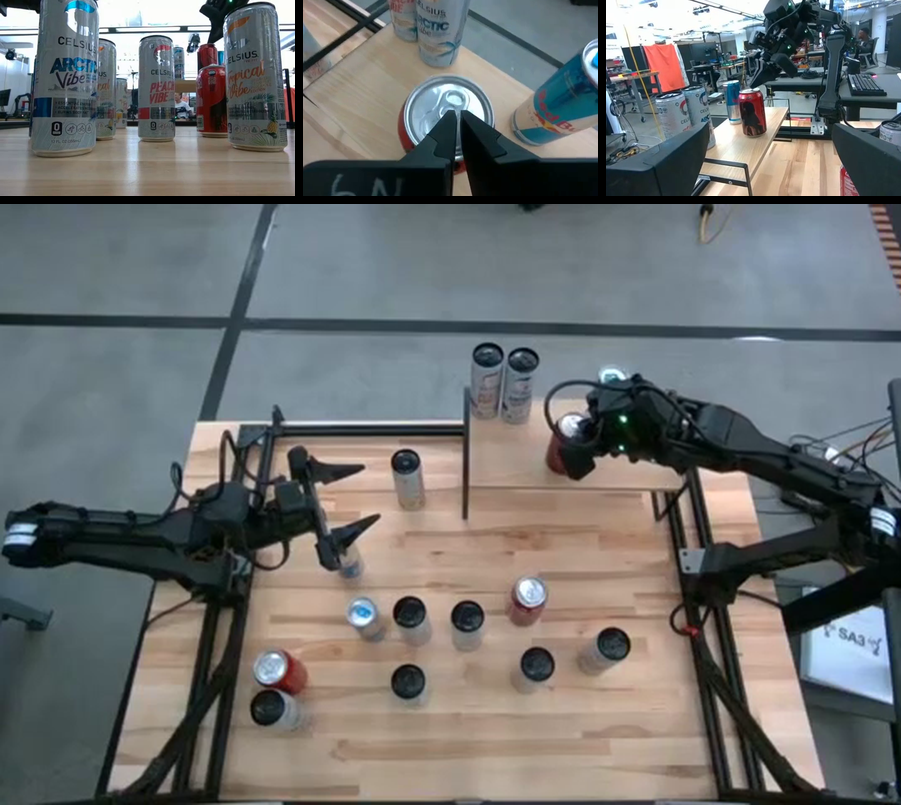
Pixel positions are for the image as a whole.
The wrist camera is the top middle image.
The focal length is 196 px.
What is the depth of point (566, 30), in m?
1.729
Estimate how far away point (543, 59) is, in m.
1.557
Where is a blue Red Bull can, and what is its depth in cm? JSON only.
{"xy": [576, 100], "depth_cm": 13.9}
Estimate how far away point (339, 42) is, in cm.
24.4
